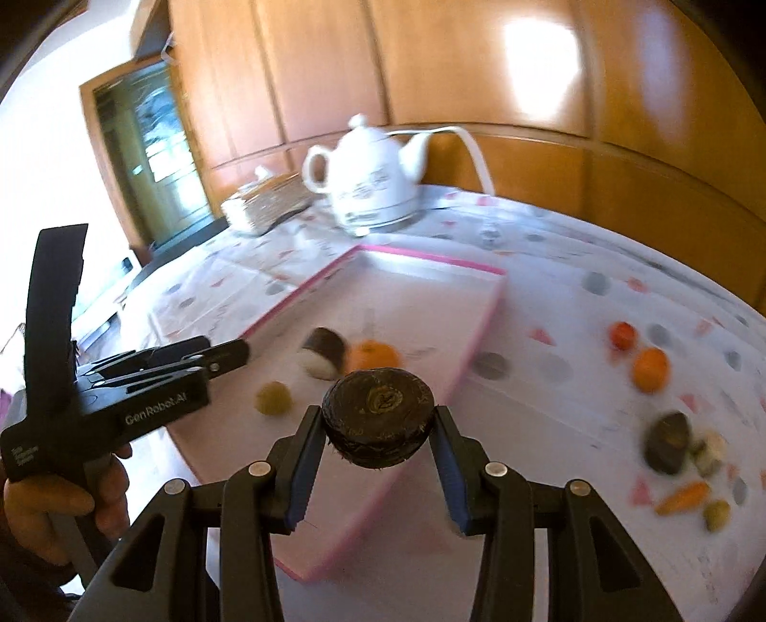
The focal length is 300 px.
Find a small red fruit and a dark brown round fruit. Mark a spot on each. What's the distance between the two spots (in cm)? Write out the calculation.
Small red fruit: pixel (622, 333), depth: about 20.1 cm
Dark brown round fruit: pixel (377, 415), depth: about 10.2 cm
Difference across the image: about 22.8 cm
Depth difference = 20.1 - 10.2 = 9.9 cm
Distance = sqrt(difference across the image^2 + depth difference^2) = sqrt(22.8^2 + 9.9^2) = 24.9 cm
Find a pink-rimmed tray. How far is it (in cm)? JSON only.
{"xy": [435, 311], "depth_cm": 27.7}
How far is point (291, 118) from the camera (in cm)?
60.6
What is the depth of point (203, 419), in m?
0.219
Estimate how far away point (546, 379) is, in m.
0.203
